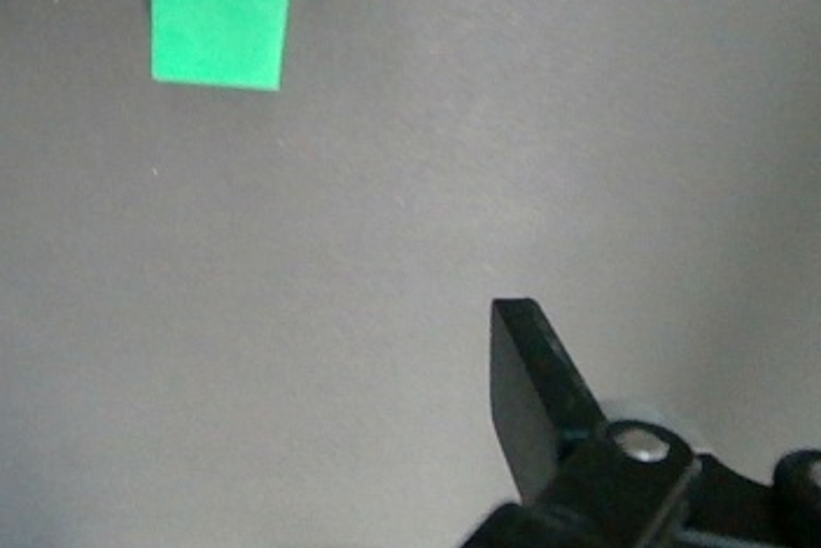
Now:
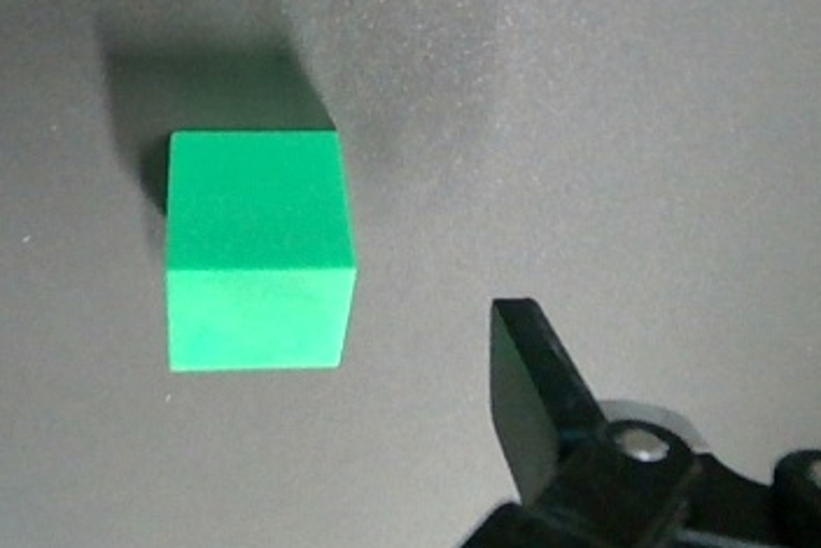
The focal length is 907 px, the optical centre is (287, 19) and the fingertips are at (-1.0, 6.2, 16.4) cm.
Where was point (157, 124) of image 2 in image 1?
out of view
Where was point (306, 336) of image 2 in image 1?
[253, 53]
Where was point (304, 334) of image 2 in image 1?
[251, 50]
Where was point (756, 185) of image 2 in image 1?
out of view
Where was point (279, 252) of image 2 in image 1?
out of view
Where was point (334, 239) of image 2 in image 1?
out of view
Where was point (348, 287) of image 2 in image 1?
[283, 9]
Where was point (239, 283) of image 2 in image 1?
out of view
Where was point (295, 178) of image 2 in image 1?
out of view
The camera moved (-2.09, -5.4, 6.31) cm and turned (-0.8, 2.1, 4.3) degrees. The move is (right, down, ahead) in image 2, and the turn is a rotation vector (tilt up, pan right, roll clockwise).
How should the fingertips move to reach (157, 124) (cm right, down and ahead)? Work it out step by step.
Same point in image 1: out of view, so can't triangulate
Estimated depth ≈ 18.4 cm
Right of the camera = (x - centre x) * depth / focal length = (157 - 287) * 18.4 / 907 = -2.6 cm
Down from the camera = (y - centre y) * depth / focal length = (124 - 19) * 18.4 / 907 = 2.1 cm
From the fingertips = (right, down, depth) - fingertips = (-2.6, 2.1, 18.4) - (-1.0, 6.2, 16.4) = (-1.6, -4.1, 2.0) cm
Between the fingers? no
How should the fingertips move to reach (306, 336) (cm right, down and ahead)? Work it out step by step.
Same point in image 1: (253, 53)
Lens distortion: small
Corrected for the turn = (253, 53) rotated by (0.8, -2.1, -4.3) degrees = (222, 44)
Parallax in y = 44 - 336 = -292 px
Pixels from centre = 44 - 19 = 25 px
Depth = (focal length * move down - pixels from centre * move ahead) / parallax = (907 * (-5.4) - 25 * 6.31) / (-292) = (-4897.8 - 157.75) / (-292) = -5055.55 / (-292) = 17.3 cm
Right of the camera = (x - centre x) * depth / focal length = (306 - 287) * 17.3 / 907 = 0.4 cm
Down from the camera = (y - centre y) * depth / focal length = (336 - 19) * 17.3 / 907 = 6.0 cm
From the fingertips = (right, down, depth) - fingertips = (0.4, 6.0, 17.3) - (-1.0, 6.2, 16.4) = (1.4, -0.2, 0.9) cm
Between the fingers? maybe
